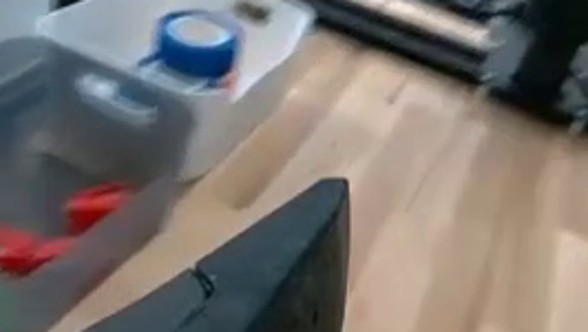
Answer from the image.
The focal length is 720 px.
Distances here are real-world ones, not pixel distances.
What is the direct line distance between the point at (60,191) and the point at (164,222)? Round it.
7 centimeters
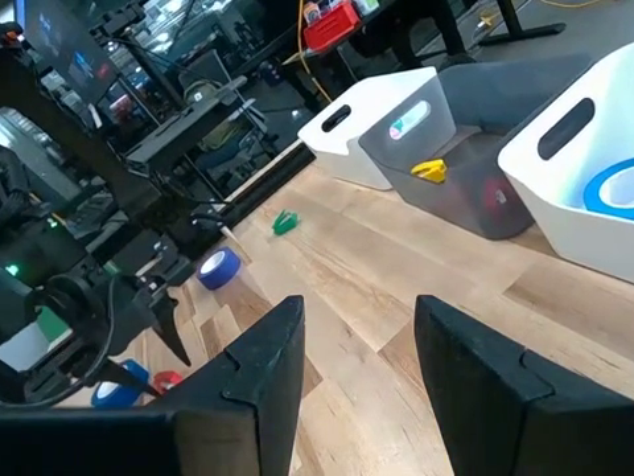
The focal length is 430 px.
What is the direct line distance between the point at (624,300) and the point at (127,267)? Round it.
107 centimeters
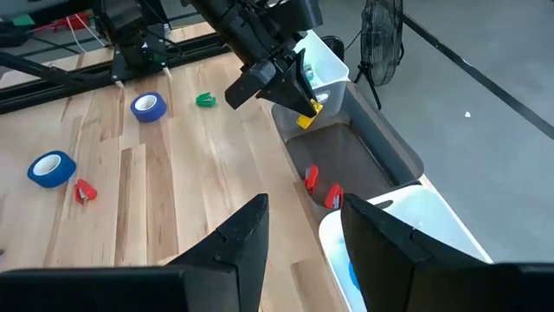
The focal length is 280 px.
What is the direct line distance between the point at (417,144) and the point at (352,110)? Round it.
126 centimeters
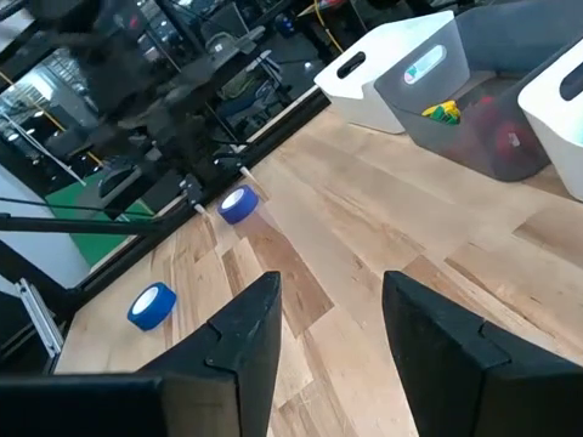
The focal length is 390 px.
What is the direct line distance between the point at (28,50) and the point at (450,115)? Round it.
388 centimeters
